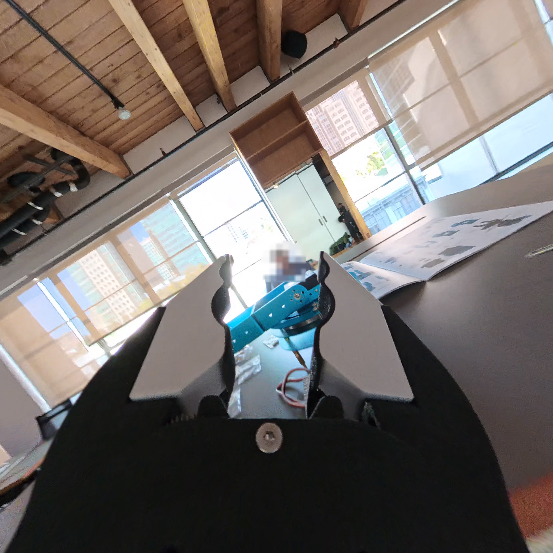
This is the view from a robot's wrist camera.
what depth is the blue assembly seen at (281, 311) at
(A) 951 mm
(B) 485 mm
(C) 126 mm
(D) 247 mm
D
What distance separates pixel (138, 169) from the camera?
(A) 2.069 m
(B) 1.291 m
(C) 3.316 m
C
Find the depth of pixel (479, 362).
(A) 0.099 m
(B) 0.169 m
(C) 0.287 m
B
